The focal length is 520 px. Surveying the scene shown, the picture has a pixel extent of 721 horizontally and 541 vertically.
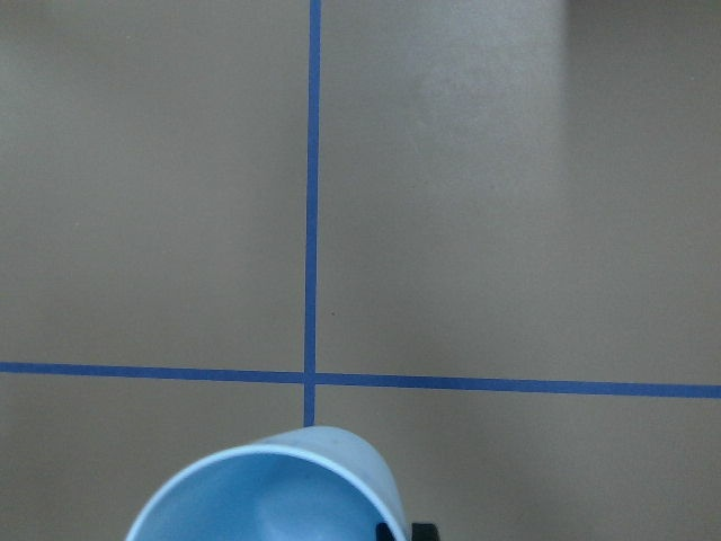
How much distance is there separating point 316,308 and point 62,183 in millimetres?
280

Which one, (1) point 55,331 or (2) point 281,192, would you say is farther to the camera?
(1) point 55,331

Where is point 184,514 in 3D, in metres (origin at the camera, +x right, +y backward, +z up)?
(-0.064, -0.189, -0.089)

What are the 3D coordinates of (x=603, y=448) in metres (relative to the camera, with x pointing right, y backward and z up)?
(0.195, -0.418, -0.145)

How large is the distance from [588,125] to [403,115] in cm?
15.2

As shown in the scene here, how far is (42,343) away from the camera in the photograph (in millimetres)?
504

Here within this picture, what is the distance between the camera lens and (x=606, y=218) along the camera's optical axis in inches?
16.62

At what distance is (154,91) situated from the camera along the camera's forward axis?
48.9cm

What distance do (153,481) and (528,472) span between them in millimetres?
336

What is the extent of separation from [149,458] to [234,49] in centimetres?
38.7

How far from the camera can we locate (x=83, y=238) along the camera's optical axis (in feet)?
1.635

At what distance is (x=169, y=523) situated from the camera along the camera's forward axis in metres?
0.181

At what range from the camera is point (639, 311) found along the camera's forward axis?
417 mm

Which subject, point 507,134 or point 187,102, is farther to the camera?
point 187,102

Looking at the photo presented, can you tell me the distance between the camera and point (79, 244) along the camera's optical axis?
1.638 feet

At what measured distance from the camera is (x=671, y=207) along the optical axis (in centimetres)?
41.4

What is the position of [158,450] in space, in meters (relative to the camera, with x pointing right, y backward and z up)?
(-0.188, -0.481, -0.168)

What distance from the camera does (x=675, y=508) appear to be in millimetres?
408

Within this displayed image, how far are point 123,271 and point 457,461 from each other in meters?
0.349

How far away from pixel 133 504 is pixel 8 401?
0.534ft

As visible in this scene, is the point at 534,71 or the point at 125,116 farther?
the point at 125,116
